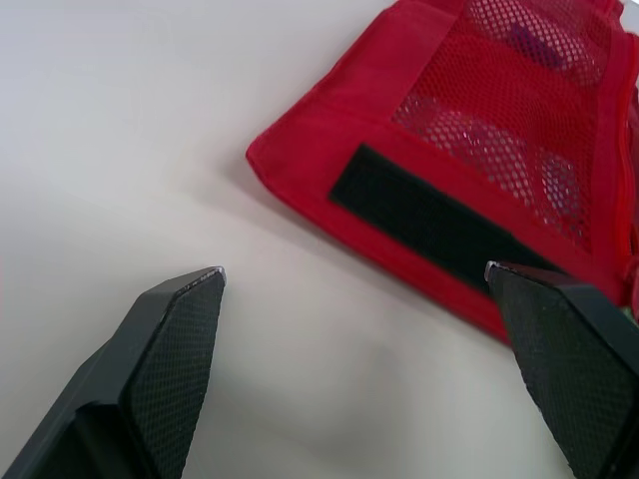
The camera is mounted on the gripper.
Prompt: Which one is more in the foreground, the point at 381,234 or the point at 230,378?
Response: the point at 230,378

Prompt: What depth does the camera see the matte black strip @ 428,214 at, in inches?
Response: 5.0in

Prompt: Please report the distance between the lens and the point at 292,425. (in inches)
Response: 3.7in

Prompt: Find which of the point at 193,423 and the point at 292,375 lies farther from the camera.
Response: the point at 292,375

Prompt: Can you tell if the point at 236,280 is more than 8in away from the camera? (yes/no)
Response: no

